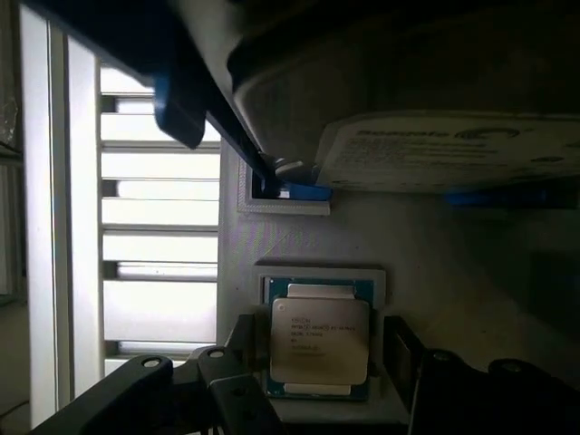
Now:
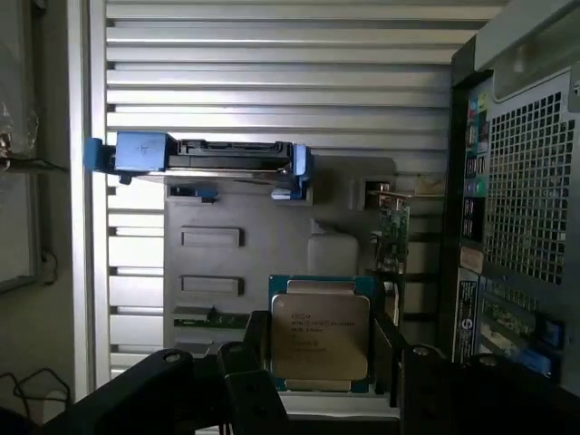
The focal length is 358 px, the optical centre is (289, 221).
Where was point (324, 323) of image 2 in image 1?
moved
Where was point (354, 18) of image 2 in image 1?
out of view
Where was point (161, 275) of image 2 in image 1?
hidden
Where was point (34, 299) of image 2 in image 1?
[15, 320]
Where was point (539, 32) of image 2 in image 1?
out of view
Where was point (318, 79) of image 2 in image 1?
out of view
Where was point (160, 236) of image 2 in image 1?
[209, 281]
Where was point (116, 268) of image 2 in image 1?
[119, 342]
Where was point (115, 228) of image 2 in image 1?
[117, 264]
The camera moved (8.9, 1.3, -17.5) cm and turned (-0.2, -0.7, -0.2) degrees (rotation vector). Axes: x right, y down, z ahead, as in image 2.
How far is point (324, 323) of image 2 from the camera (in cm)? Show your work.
Match in image 1: it moved, so can't triangulate
Estimated depth ≈ 13.4 cm
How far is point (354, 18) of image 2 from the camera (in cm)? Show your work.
Match in image 1: out of view, so can't triangulate
Estimated depth ≈ 32.9 cm
